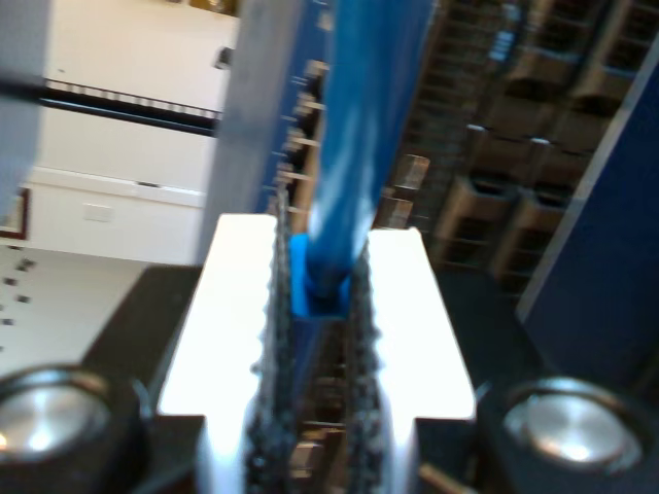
Measured from the camera, the spot at (x=410, y=373) is 7 cm away.
In terms of distance to the camera, between the spot at (x=63, y=242) and the spot at (x=214, y=297) the larger belongs to the spot at (x=63, y=242).
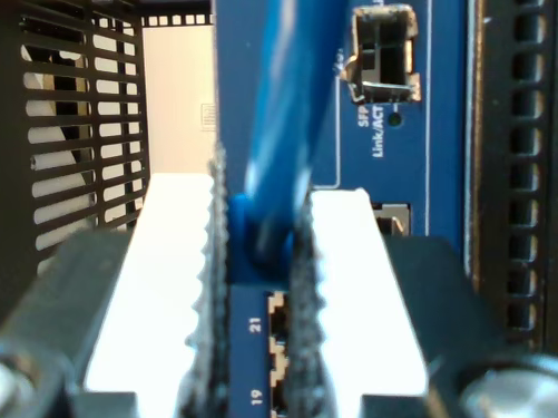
Measured from the camera, the spot at (x=532, y=134) is 11 cm away.
In terms of distance to the camera, between the blue network switch at (x=449, y=187) and the spot at (x=355, y=272) the larger belongs to the blue network switch at (x=449, y=187).
